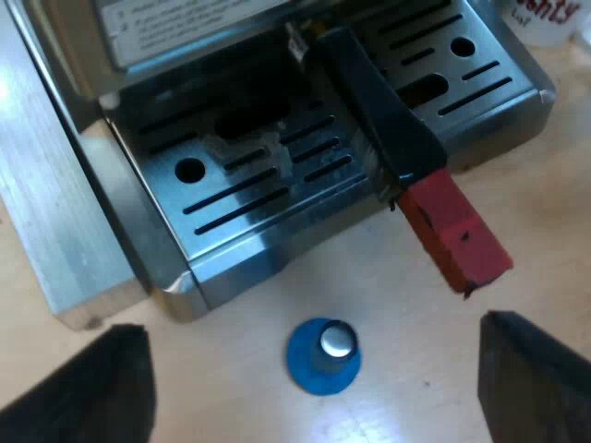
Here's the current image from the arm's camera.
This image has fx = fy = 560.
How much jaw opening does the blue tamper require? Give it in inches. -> 2.0
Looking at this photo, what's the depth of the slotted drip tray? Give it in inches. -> 14.1
